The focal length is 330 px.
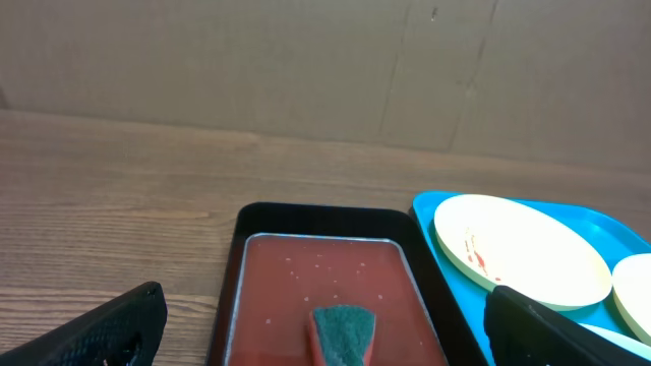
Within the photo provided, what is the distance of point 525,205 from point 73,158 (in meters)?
0.636

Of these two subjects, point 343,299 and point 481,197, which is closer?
point 343,299

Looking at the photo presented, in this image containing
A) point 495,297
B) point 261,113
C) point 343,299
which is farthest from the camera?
point 261,113

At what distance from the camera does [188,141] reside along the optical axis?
0.534 m

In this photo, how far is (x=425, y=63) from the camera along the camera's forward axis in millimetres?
552

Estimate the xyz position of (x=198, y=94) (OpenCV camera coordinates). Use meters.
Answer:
(-0.213, -0.150, 0.551)

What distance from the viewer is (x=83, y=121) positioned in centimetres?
54.6

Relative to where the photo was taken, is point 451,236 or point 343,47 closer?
point 451,236

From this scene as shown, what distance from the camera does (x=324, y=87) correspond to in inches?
22.05

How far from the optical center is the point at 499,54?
55.2 centimetres

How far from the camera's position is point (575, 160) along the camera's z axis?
660mm

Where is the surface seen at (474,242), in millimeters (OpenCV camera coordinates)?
(180, 71, 399)

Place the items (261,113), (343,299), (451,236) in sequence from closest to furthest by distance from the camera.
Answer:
(343,299) → (451,236) → (261,113)

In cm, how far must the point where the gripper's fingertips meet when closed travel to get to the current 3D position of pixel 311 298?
21.3

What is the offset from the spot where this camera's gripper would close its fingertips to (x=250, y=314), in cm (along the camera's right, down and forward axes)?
(-6.2, 7.5, 17.9)

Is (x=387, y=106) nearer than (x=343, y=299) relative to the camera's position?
No

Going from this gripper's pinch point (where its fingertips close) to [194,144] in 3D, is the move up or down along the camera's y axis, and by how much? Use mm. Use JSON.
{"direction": "up", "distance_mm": 97}

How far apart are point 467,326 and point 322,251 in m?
0.152

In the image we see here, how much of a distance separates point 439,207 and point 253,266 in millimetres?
241

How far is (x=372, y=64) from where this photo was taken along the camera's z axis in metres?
0.547

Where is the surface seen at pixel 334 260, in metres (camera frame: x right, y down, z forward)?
(0.008, 0.079, 0.340)

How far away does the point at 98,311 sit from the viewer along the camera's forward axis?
0.238ft

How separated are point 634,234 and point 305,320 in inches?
17.85

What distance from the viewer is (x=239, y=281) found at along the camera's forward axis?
0.994 feet

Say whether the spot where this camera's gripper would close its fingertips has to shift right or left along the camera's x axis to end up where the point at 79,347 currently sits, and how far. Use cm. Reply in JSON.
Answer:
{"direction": "left", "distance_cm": 4.6}

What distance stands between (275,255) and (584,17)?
2.021 ft

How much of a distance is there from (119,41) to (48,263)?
0.364m
